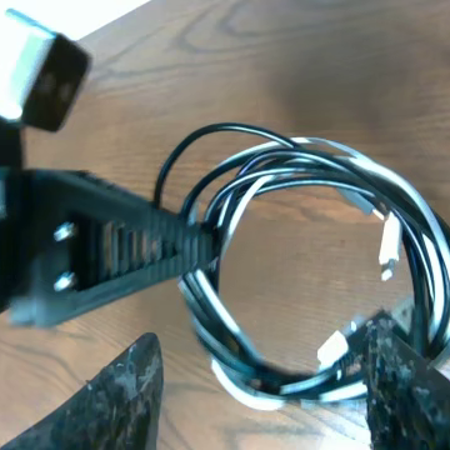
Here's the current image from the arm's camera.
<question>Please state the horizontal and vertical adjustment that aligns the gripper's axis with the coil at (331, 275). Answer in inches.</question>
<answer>right by 2.7 in; down by 4.7 in</answer>
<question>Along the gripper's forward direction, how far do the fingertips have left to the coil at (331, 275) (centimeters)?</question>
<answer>23.5 cm</answer>
